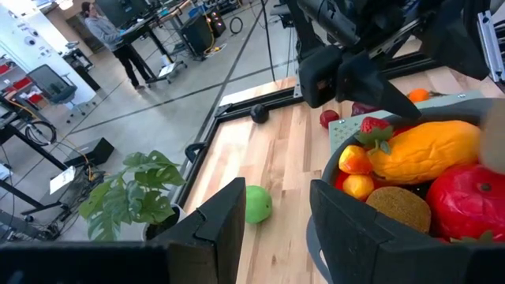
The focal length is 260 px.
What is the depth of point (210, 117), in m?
2.847
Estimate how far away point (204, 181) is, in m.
0.705
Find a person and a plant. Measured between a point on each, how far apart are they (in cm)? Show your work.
Person: at (118, 39), depth ~ 370.1 cm
Plant: at (135, 193), depth ~ 42.9 cm
Difference in the image plane ~ 240.4 cm
Depth difference = 370.1 - 42.9 = 327.2 cm
Total distance = sqrt(difference in the image plane**2 + depth difference**2) = sqrt(240.4**2 + 327.2**2) = 406.0 cm
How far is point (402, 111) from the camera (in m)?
0.223
